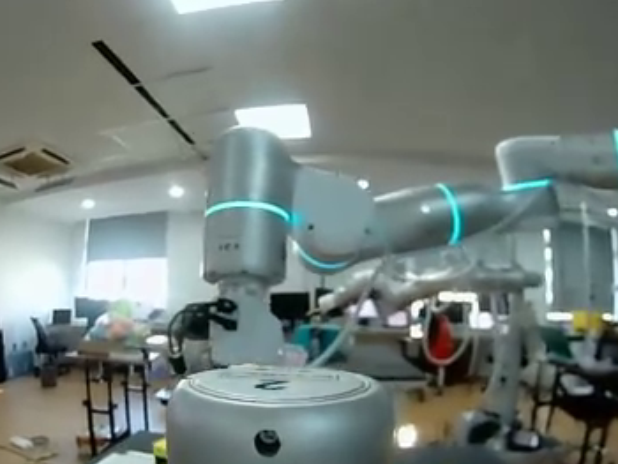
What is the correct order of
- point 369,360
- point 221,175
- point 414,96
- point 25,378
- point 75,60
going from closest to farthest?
point 221,175, point 369,360, point 75,60, point 414,96, point 25,378

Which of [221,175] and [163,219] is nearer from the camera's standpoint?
[221,175]

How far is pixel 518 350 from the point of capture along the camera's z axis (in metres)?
1.832

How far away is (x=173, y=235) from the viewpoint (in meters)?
5.055

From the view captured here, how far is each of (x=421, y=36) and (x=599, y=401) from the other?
2460mm

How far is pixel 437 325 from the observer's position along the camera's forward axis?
3.960 meters

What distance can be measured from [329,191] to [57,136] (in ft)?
11.654

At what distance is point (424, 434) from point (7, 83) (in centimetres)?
416.5

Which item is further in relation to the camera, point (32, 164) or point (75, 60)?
point (32, 164)

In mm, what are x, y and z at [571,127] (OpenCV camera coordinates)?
(2370, -1104, 2736)

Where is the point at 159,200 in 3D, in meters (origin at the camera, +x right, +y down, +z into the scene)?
(-1.998, -0.496, 4.813)

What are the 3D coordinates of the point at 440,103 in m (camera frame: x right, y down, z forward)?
(1.070, -1.104, 2.840)

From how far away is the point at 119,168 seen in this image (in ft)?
13.037

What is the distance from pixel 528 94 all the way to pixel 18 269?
6.233m

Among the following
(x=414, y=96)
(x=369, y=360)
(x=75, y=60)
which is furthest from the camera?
(x=414, y=96)

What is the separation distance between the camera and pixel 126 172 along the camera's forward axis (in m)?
3.966

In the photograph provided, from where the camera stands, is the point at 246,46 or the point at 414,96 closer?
the point at 246,46

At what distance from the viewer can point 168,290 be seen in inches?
192.70

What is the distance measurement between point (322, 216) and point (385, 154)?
3.618m

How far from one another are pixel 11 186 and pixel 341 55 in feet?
13.716

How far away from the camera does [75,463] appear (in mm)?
1677

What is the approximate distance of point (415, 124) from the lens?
323.4cm

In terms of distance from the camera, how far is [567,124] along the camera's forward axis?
2.695 metres
